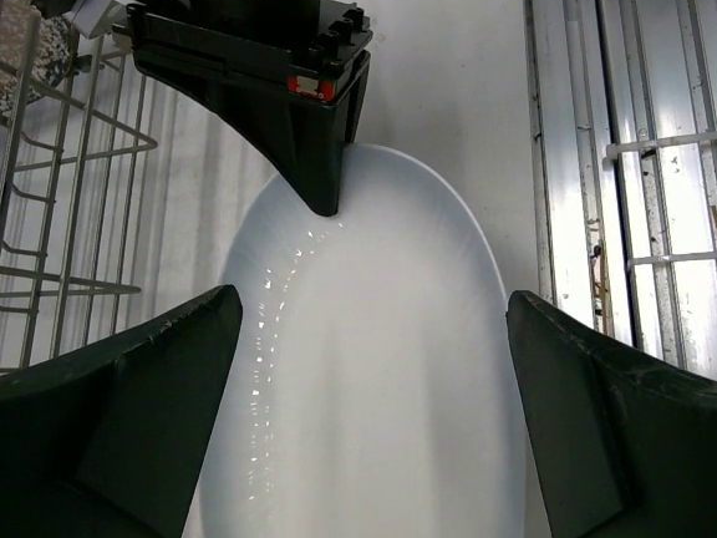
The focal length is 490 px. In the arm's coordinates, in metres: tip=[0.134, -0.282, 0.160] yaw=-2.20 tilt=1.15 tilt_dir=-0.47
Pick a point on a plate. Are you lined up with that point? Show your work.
Plate: at (369, 424)
Spot straight below the gripper: (455, 326)
Offset right in the image: about -0.062 m
Offset up in the image: about -0.055 m
Image right, in the arm's axes = (cos(yaw), sin(yaw)) = (cos(-2.20), sin(-2.20)) = (-0.589, -0.808)
Image up, in the arm's axes = (-sin(yaw), cos(yaw)) = (0.808, -0.589)
Move = offset right * image right + offset up * image up = -0.062 * (-0.589, -0.808) + (-0.055) * (0.808, -0.589) = (-0.008, 0.082) m
Target = tip + move = (0.134, -0.282) + (-0.008, 0.082) = (0.126, -0.200) m
Distance to move = sqrt((-0.008)^2 + 0.082^2) = 0.082 m
Lined up (within 0.02 m)? 0.082 >= 0.02, so no
